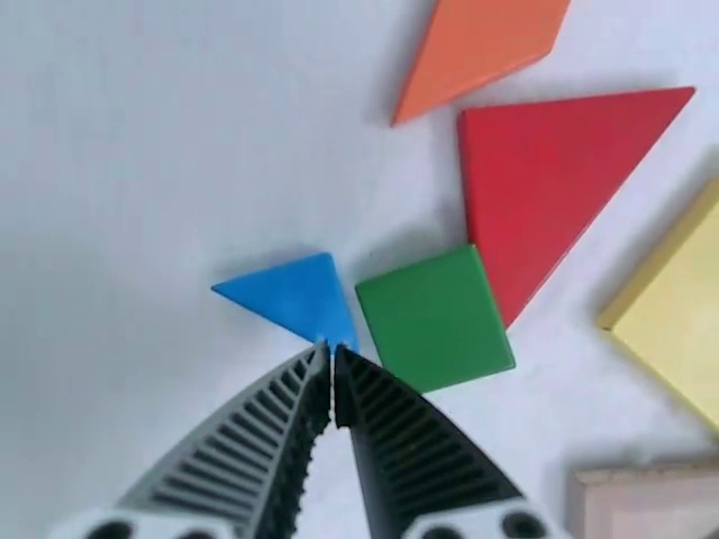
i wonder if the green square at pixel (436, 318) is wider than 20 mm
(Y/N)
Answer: Y.
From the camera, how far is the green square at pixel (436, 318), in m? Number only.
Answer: 0.134
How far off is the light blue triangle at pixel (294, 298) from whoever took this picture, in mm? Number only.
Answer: 134
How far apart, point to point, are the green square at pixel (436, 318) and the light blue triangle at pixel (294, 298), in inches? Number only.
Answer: 1.5
